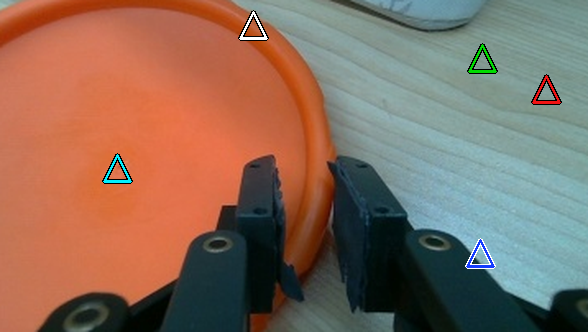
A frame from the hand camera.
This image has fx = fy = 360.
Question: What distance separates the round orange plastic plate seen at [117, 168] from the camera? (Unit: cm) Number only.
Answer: 11.4

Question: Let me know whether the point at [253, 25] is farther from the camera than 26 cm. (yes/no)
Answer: No

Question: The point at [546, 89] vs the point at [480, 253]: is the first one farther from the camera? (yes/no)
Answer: Yes

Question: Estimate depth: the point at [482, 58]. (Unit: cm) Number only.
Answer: 14.8

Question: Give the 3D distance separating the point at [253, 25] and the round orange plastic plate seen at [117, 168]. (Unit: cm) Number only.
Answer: 7.1

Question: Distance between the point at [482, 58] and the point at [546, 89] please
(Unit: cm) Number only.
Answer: 2.6

